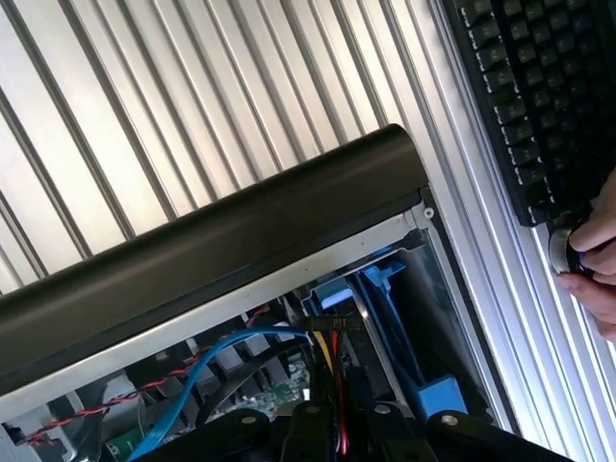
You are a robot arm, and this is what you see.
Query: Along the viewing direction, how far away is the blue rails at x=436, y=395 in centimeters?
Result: 20.1
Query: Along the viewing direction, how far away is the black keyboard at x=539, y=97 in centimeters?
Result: 31.5
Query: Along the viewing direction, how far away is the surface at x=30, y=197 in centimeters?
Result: 31.1
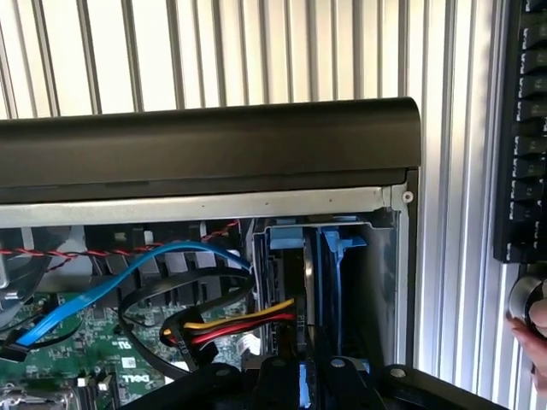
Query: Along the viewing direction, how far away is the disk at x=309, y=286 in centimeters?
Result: 17.5
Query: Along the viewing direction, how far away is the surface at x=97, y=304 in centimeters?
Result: 24.0
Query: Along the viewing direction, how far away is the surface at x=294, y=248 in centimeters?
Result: 16.5
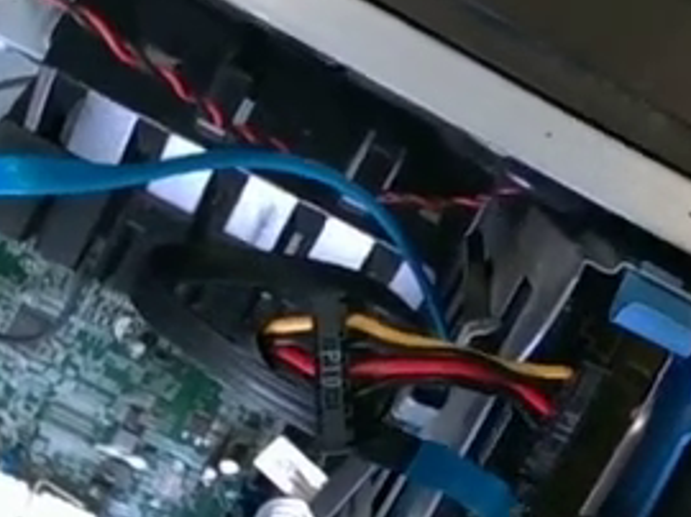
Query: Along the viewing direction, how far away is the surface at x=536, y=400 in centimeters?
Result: 18.3
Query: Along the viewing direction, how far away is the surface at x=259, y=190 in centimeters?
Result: 23.8
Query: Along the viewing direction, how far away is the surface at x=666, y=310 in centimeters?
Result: 17.9
